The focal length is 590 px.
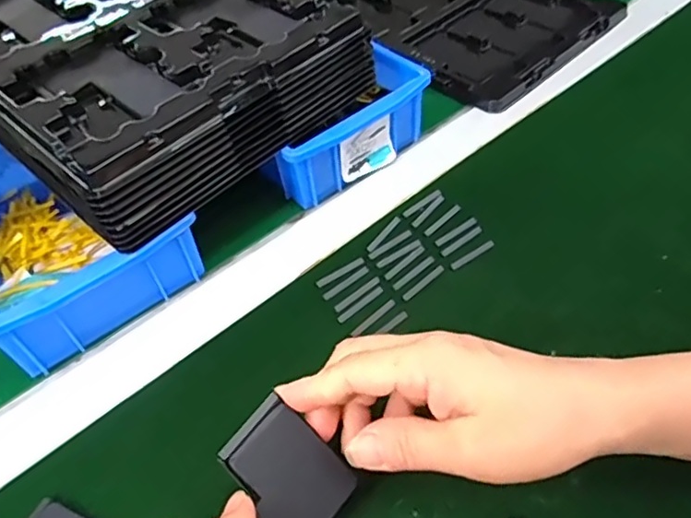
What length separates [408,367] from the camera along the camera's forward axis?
25.5cm

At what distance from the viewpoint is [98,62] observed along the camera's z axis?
14.95 inches

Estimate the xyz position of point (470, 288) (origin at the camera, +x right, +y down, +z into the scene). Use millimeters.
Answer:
(80, 19, 378)

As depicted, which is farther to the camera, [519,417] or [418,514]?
[418,514]

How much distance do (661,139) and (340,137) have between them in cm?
24.9

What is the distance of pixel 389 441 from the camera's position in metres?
0.26

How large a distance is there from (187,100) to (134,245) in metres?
0.09

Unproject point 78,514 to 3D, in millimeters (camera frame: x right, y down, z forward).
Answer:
(-134, 128, 313)

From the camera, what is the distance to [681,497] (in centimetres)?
29.5

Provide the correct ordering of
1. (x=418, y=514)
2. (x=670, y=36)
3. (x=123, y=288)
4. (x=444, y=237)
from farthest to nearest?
(x=670, y=36), (x=444, y=237), (x=123, y=288), (x=418, y=514)

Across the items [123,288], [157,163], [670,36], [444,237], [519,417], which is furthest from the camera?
[670,36]

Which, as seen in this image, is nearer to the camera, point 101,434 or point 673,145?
point 101,434

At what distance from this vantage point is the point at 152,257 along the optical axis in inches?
14.50

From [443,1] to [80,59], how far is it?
404 mm

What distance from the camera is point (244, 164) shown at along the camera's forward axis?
37.7 cm

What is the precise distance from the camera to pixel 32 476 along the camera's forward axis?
336 mm

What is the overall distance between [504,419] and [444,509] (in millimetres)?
86

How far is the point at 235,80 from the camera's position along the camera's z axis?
34.8 centimetres

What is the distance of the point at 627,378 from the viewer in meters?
0.26

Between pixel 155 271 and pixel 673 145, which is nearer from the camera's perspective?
pixel 155 271

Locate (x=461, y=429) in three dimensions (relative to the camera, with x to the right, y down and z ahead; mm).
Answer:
(46, 67, 240)

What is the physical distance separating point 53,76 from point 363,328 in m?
0.25

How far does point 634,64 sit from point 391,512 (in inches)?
15.64
